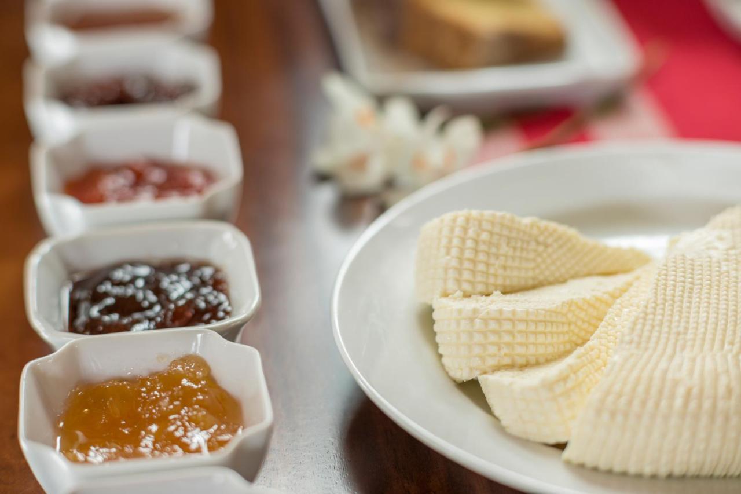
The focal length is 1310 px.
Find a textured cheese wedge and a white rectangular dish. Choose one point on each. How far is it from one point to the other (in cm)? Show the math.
Textured cheese wedge: at (508, 255), depth ≈ 45.2 cm
White rectangular dish: at (138, 248), depth ≈ 48.3 cm
Gap across the image ≈ 13.3 cm
Depth gap = 48.3 - 45.2 = 3.1 cm
Total distance = √(gap across the image² + depth gap²) = √(13.3² + 3.1²) = 13.7 cm
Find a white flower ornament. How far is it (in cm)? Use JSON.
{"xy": [391, 142], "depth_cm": 58.0}
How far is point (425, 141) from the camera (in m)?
0.582
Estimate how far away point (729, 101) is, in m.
0.668
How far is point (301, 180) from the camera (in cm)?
59.9
